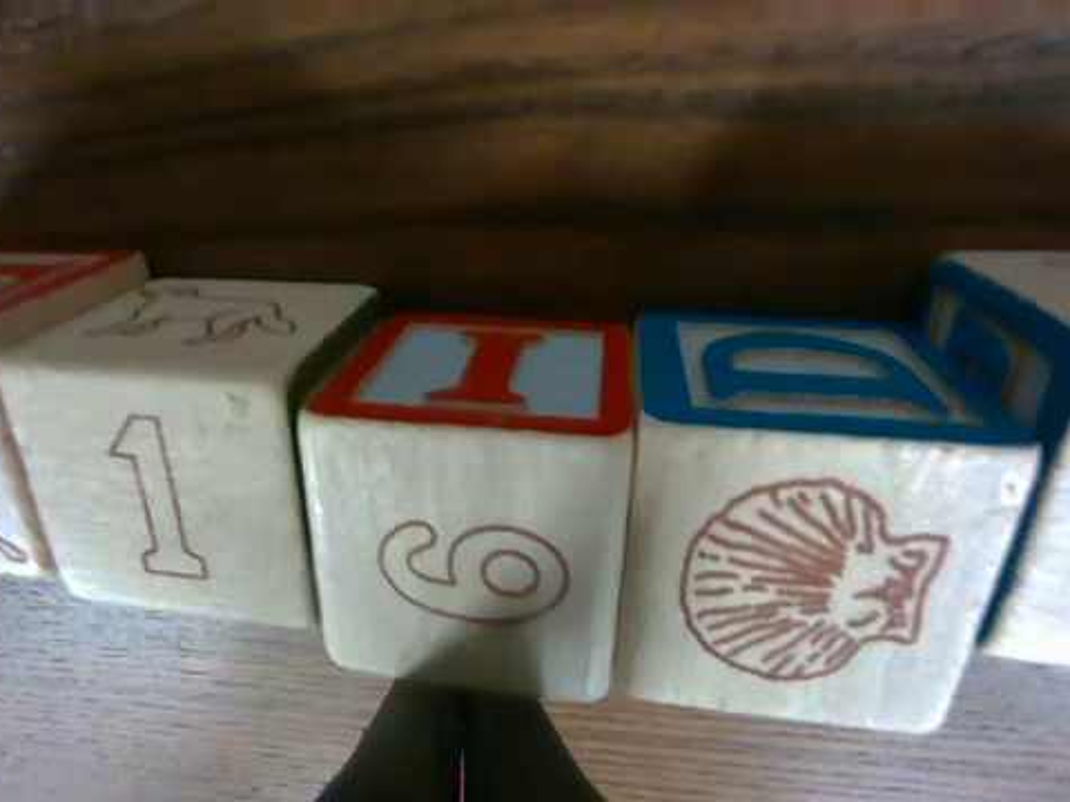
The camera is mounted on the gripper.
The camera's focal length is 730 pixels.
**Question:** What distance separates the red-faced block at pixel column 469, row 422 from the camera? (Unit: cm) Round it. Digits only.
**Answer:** 6

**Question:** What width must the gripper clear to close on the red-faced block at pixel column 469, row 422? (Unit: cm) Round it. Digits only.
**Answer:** 3

